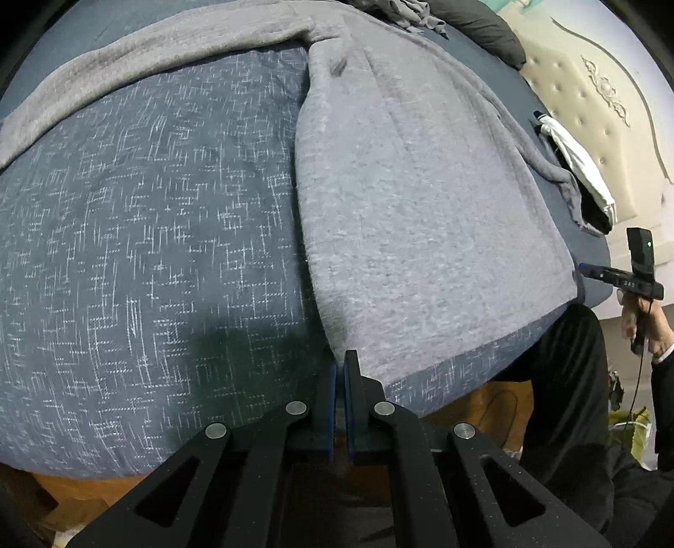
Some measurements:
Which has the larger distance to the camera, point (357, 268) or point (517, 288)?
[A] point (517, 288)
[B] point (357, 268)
[A] point (517, 288)
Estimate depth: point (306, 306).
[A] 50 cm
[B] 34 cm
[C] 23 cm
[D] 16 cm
[D] 16 cm
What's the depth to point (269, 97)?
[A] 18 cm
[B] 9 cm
[A] 18 cm
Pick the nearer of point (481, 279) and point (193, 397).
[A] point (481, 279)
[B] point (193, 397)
[B] point (193, 397)
